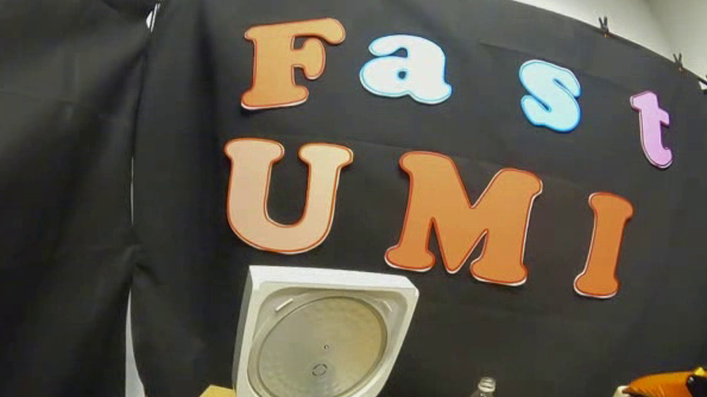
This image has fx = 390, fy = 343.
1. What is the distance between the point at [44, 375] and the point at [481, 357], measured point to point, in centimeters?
105.7 centimeters
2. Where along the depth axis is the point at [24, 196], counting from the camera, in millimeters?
550 millimeters
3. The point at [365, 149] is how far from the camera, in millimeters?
909 millimeters
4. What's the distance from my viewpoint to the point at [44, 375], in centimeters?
54.4 centimeters
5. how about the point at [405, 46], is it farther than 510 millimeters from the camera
Yes
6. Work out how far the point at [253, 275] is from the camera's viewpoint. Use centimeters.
39.3 centimeters
